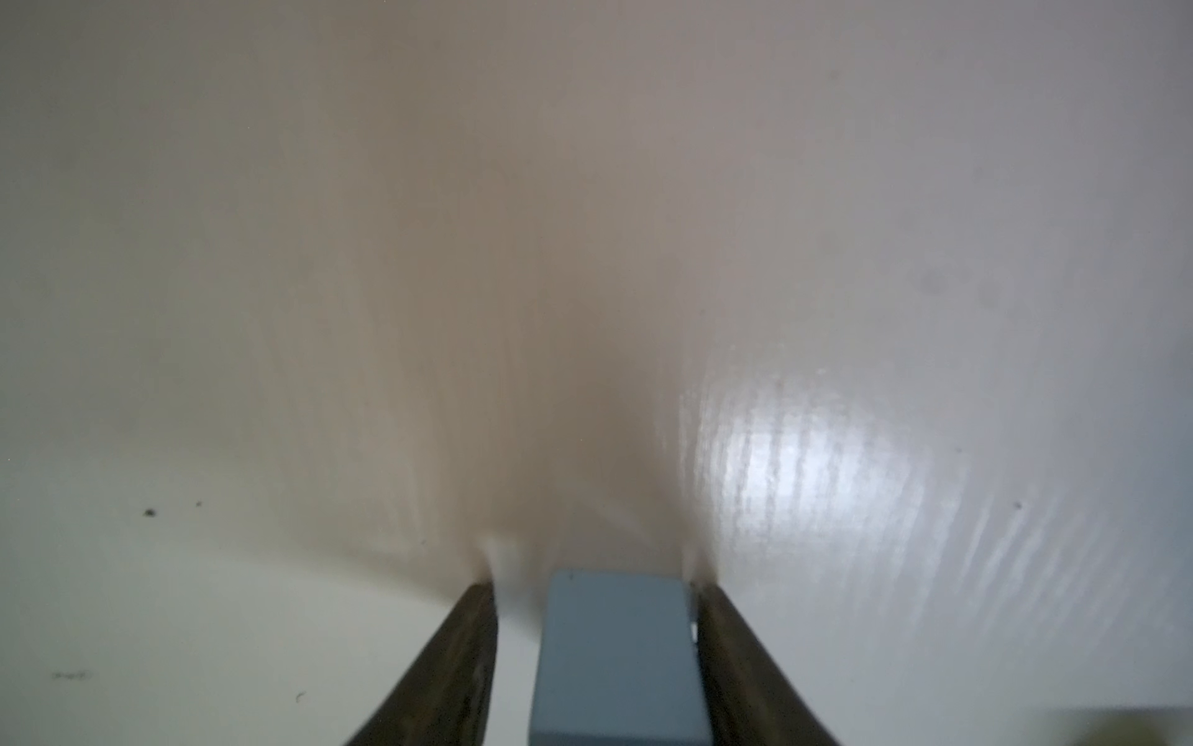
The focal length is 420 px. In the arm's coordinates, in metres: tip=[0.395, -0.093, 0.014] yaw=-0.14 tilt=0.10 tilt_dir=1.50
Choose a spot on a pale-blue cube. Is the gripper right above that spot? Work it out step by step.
Pale-blue cube: pixel (620, 659)
Going straight down, the gripper lands at: (595, 600)
Offset right in the picture ≈ 0.005 m
Offset up in the picture ≈ 0.009 m, after correcting for the viewing angle (in raw pixels, the point is below the landing spot)
Picture right, in the arm's axes = (cos(yaw), sin(yaw)) = (cos(-0.14), sin(-0.14)) = (0.990, -0.140)
Picture up, in the arm's axes = (-sin(yaw), cos(yaw)) = (0.140, 0.990)
Move = offset right × picture right + offset up × picture up = 0.005 × (0.990, -0.140) + 0.009 × (0.140, 0.990) = (0.006, 0.008) m
Goal = tip + move = (0.395, -0.093) + (0.006, 0.008) = (0.401, -0.085) m
Length of the move = √(0.006² + 0.008²) = 0.010 m
Lined up (within 0.02 m)? 0.010 < 0.02, so yes
